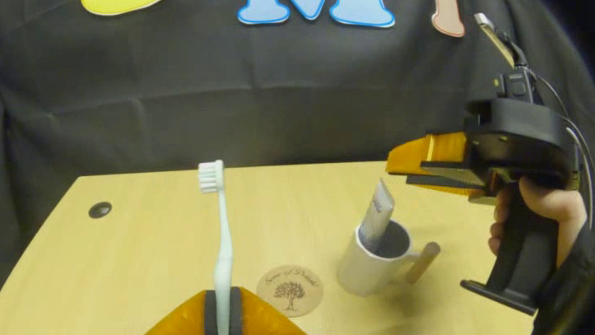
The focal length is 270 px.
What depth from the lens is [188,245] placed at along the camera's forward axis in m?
0.449

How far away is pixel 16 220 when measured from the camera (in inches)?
19.91

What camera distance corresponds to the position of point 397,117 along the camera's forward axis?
2.496 feet

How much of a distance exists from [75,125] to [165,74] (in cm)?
35.0

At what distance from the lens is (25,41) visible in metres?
0.378

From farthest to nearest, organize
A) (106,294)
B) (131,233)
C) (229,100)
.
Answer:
(229,100) > (131,233) > (106,294)

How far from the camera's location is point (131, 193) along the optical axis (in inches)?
22.47

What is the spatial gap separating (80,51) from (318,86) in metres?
0.676

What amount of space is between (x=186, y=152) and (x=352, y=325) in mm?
643

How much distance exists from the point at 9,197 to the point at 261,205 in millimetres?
882

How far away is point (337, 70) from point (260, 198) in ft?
1.422

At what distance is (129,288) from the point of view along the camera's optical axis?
1.095 feet

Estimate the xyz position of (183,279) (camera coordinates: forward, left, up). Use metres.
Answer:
(0.377, 0.182, -0.217)

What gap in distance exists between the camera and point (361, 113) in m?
0.737

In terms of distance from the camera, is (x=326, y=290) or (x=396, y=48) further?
(x=396, y=48)

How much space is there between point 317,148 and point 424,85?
0.423 m

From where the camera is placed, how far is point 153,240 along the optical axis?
1.458 feet

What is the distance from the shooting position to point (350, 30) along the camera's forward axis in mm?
620

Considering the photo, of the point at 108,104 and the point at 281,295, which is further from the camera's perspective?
the point at 108,104

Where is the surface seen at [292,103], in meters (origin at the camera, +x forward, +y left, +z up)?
(0.691, 0.006, 0.194)

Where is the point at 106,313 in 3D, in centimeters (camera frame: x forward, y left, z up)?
(27.6, 28.6, -27.0)

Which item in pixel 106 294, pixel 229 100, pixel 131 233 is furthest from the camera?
pixel 229 100

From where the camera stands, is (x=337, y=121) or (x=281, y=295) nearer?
(x=281, y=295)
